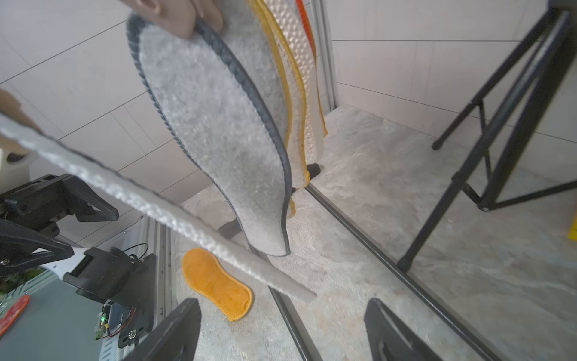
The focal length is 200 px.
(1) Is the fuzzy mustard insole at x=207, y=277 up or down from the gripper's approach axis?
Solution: down
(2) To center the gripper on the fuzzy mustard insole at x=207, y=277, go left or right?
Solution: left
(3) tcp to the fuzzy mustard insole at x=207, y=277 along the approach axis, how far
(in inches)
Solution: approximately 10.4 in
